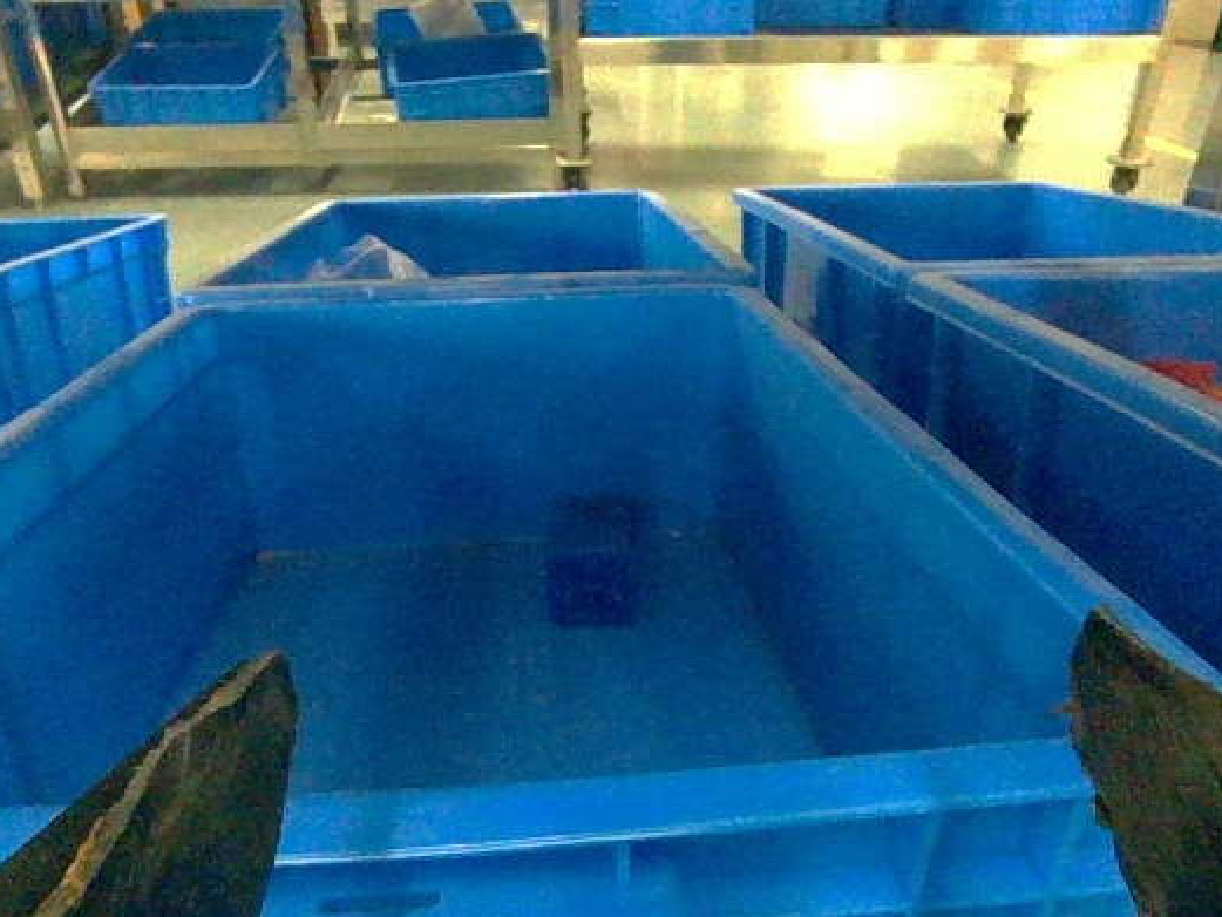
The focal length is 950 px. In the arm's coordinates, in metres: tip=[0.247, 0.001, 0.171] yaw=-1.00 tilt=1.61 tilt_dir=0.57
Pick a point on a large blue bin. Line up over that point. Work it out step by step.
Large blue bin: pixel (528, 814)
Going straight down, the gripper lands: below the image
Gap right in the image ≈ -0.019 m
Gap up in the image ≈ 0.029 m
Image right, in the arm's axes = (cos(yaw), sin(yaw)) = (cos(-1.00), sin(-1.00)) = (0.540, -0.841)
Image up, in the arm's axes = (-sin(yaw), cos(yaw)) = (0.841, 0.540)
Move = gap right · image right + gap up · image up = -0.019 · (0.540, -0.841) + 0.029 · (0.841, 0.540) = (0.014, 0.032) m
New position = tip + move = (0.247, 0.001) + (0.014, 0.032) = (0.261, 0.033) m
Length of the move = √(0.014² + 0.032²) = 0.035 m
Already lined up (within 0.02 m)? 0.035 ≥ 0.02, so no
